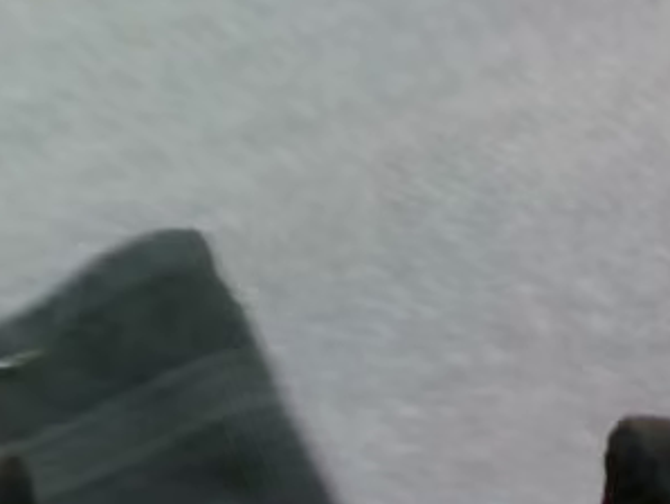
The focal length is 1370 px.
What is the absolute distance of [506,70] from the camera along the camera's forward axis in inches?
21.09

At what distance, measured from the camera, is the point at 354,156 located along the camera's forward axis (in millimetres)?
521

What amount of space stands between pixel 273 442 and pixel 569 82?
198mm

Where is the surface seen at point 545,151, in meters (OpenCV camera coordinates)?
(0.079, -0.038, 0.518)

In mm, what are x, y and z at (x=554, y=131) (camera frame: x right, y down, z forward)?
(83, -46, 522)

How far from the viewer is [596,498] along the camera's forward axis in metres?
0.456

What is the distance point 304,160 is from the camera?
1.712ft

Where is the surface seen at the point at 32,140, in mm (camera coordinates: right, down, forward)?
(-119, -44, 532)

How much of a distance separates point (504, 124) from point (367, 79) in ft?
0.185

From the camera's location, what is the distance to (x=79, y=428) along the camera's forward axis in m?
0.437

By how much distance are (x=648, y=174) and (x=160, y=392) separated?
20.1cm

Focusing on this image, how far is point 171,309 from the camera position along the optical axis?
43.6cm

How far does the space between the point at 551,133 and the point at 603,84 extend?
0.099ft

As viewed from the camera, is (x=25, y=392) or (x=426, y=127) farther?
(x=426, y=127)

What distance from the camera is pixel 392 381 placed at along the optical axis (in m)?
0.479

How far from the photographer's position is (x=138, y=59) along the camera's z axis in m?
0.547

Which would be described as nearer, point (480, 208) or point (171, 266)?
point (171, 266)

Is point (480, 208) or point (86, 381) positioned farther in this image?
point (480, 208)

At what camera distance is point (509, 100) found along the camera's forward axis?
529mm

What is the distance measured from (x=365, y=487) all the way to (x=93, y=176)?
0.161 meters

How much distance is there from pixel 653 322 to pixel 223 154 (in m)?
0.169
